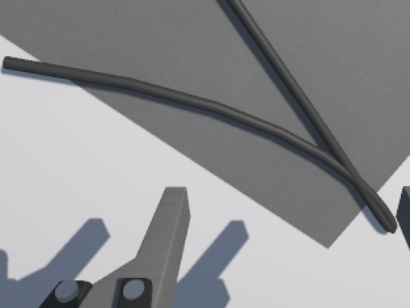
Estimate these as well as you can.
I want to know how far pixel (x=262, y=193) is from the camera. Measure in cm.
19.2 cm

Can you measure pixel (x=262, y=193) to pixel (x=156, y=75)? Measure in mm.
79 mm

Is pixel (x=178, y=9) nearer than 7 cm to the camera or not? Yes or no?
no

